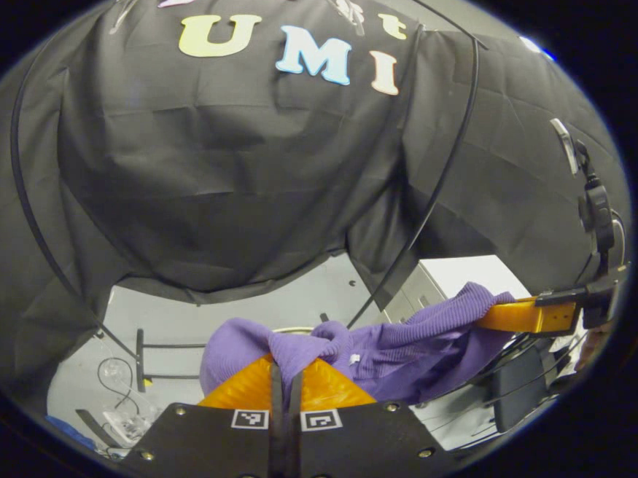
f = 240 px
> depth from camera for pixel (152,84)
Answer in inches. Roughly is fine. Number only.
18
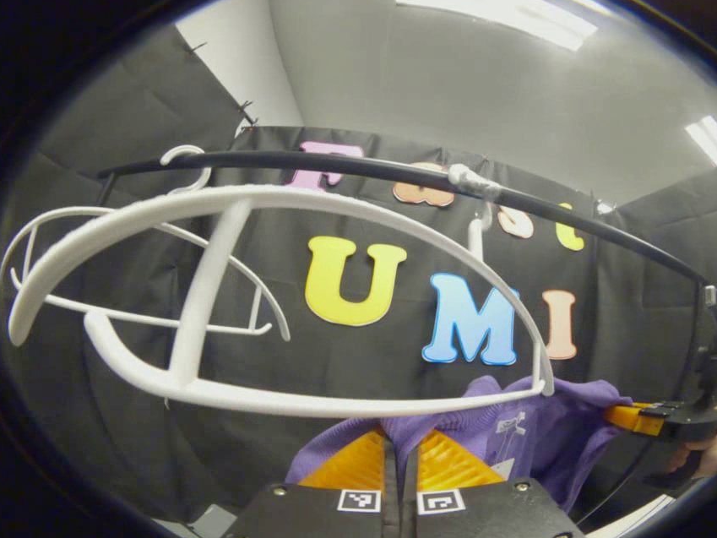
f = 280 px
> depth from camera for pixel (269,261)
Answer in inches. Roughly is fine. Number only.
34
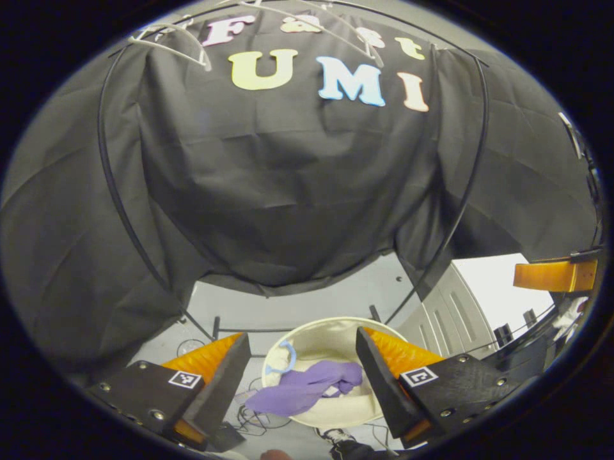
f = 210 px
> depth from camera for pixel (416,126)
Answer in inches. Roughly is fine. Number only.
33
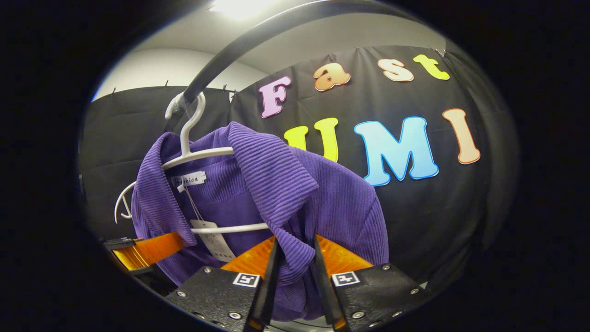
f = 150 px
> depth from camera for pixel (361,193)
Answer in inches. Roughly is fine. Number only.
5
